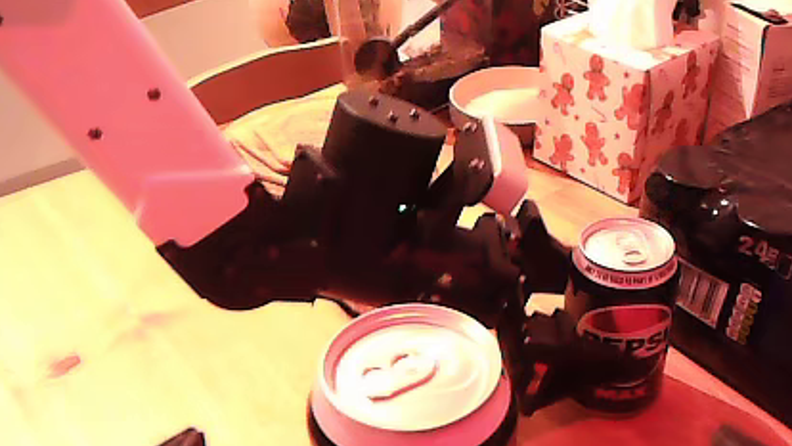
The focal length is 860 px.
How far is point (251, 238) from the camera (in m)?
0.429
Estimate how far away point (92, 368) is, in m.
0.591
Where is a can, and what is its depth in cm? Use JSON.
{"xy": [414, 410], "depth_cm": 24.3}
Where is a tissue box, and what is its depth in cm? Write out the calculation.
Position in the image: (620, 106)
Edges: (540, 98), (702, 123)
Size in pixels = sqrt((702 - 540)^2 + (123 - 98)^2) = 164 px
True size ≈ 13.9 cm
Distance from the camera = focal length * true size / size in pixels = 860 * 13.9 / 164 = 72.9 cm
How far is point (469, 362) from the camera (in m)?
0.258
